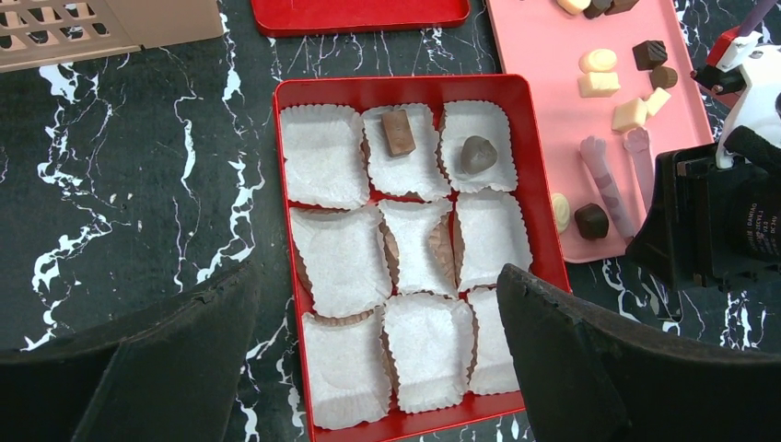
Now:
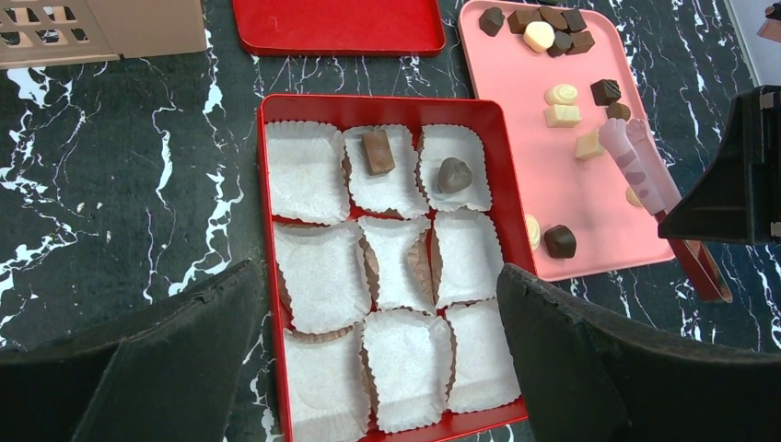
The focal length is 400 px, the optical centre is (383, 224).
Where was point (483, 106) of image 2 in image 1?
[508, 80]
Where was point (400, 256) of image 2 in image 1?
[421, 239]
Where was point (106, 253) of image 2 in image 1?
[138, 242]
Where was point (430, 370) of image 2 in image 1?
[452, 352]
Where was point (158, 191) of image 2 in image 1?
[183, 180]
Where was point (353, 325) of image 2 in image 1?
[374, 309]
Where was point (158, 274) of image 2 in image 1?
[187, 261]
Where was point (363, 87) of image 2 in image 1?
[382, 64]
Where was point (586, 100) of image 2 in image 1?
[626, 65]
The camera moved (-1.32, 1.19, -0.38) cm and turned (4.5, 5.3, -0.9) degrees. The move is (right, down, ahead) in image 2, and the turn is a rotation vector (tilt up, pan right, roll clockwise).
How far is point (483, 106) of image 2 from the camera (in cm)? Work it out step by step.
In image 1: (508, 80)
Lens distortion: small
Without the rotation = (508, 80) rotated by (-4.5, -5.3, 0.9) degrees = (468, 119)
Disparity in x = 468 - 483 = -15 px
Pixels from centre = 468 - 383 = 85 px
Depth = (focal length × move right - pixels from centre × move ahead) / disparity = (400 × (-1.32) - 85 × (-0.38)) / (-15) = (-528 - (-32.3)) / (-15) = -495.7 / (-15) = 33.0 cm
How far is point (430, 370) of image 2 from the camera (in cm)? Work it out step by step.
In image 1: (452, 352)
Lens distortion: small
Without the rotation = (452, 352) rotated by (-4.5, -5.3, 0.9) degrees = (414, 387)
Disparity in y = 387 - 370 = 17 px
Pixels from centre = 387 - 224 = 163 px
Depth = (focal length × move down - pixels from centre × move ahead) / disparity = (400 × 1.19 - 163 × (-0.38)) / 17 = (476 - (-61.94)) / 17 = 537.94 / 17 = 31.6 cm
